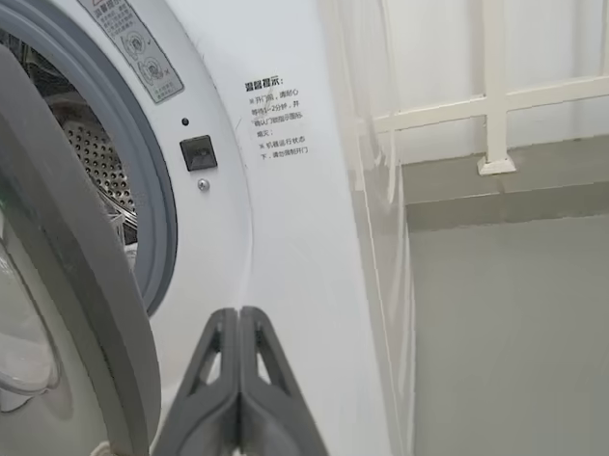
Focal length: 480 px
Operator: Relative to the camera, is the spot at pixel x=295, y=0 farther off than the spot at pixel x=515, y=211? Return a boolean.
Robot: false
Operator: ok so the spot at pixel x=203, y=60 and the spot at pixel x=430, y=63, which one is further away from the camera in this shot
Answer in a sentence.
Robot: The spot at pixel x=430, y=63 lies farther out.
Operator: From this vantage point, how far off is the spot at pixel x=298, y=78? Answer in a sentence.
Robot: The depth is 11.0 in.
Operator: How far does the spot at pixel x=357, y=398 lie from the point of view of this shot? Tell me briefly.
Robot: 14.9 in or so.
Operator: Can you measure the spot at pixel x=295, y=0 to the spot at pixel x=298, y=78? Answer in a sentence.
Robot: My estimate is 1.5 in.
